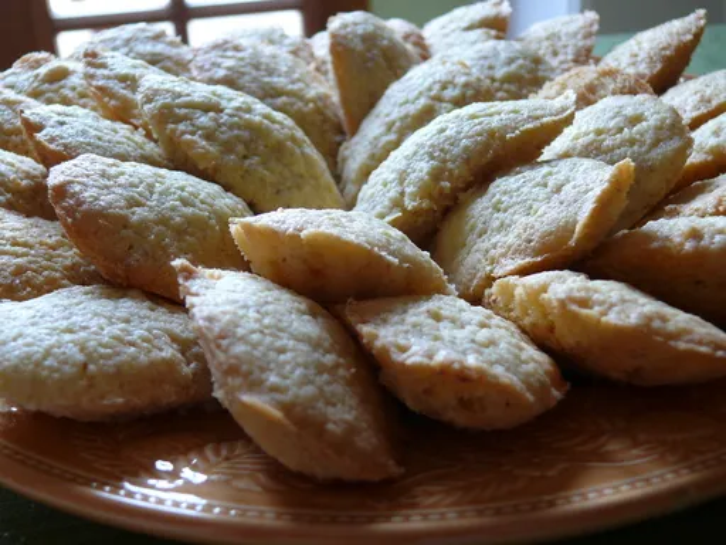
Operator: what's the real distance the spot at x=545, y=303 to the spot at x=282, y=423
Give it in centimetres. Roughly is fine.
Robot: 7 centimetres
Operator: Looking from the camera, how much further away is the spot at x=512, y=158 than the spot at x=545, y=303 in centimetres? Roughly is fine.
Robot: 6 centimetres
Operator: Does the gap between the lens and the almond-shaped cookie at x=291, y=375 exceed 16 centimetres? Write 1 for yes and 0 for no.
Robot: 1
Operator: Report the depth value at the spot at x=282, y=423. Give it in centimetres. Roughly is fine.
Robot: 27 centimetres
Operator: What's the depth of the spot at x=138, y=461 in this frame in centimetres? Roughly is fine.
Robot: 29 centimetres
